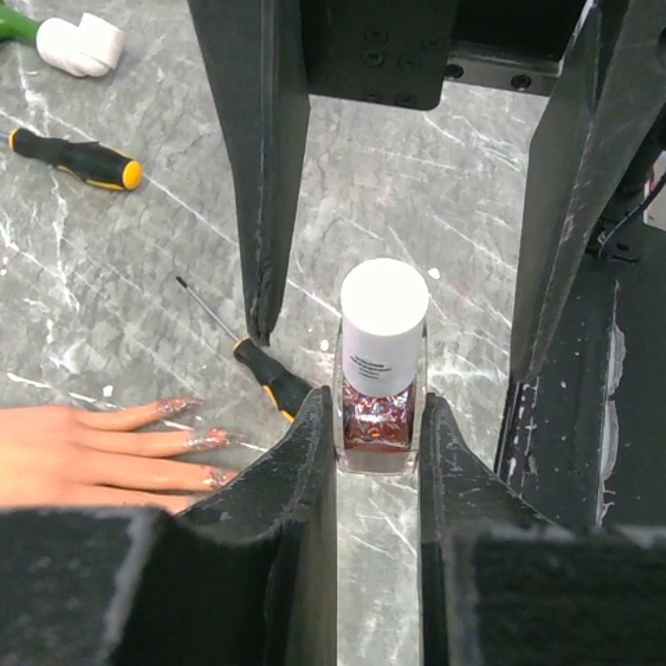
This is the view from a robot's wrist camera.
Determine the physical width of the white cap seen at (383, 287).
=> around 1.4cm
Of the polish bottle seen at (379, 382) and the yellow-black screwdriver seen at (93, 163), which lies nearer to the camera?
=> the polish bottle
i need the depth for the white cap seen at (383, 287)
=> around 10.5cm
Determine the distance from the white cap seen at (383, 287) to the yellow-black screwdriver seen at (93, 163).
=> around 41.9cm
